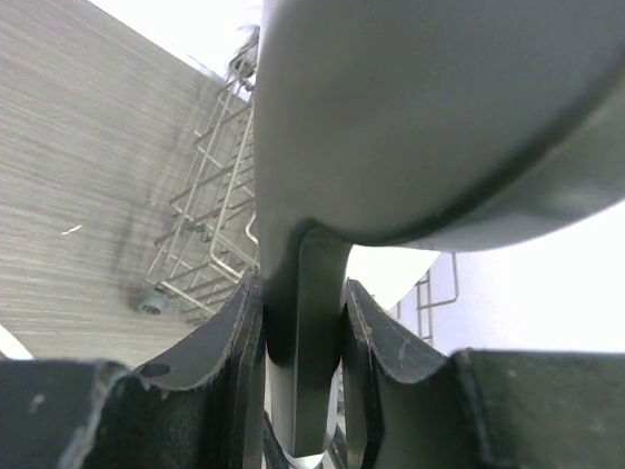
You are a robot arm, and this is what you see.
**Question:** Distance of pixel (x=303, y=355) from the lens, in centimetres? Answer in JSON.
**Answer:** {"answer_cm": 12.7}

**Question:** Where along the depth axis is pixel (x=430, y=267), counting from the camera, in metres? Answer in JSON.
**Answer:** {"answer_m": 0.955}

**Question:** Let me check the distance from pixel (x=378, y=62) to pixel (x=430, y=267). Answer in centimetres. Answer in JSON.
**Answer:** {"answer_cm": 91.8}

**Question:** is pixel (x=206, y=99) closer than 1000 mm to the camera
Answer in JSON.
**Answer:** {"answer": true}

